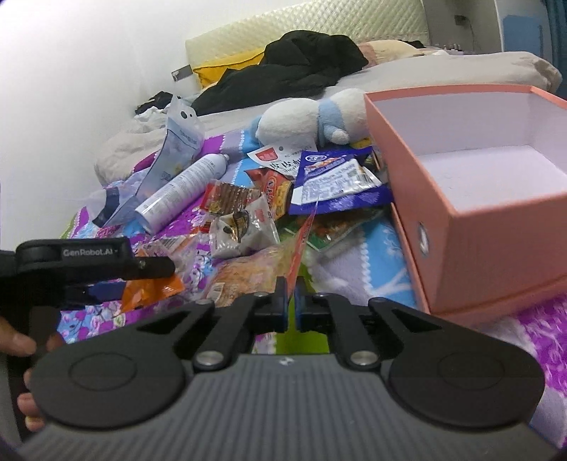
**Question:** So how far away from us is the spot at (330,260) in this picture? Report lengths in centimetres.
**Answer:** 26.5 cm.

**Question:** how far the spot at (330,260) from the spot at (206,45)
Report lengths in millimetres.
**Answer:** 1948 mm.

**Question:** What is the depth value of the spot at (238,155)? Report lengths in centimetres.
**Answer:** 54.7 cm.

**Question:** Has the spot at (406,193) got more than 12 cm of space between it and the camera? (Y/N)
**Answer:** Y.

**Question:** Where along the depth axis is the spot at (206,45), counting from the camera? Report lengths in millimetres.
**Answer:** 1554 mm.

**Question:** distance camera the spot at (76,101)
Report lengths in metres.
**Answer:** 1.007 m.

